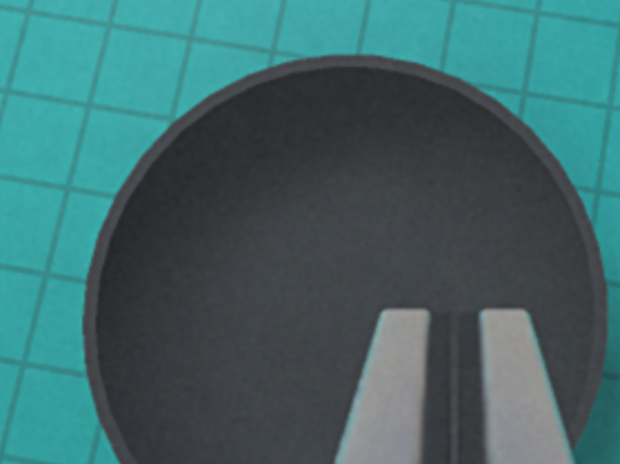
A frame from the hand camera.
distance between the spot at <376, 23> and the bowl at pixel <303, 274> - 6.8 cm
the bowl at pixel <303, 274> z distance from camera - 26.3 cm
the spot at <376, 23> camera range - 27.2 cm
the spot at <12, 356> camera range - 27.4 cm
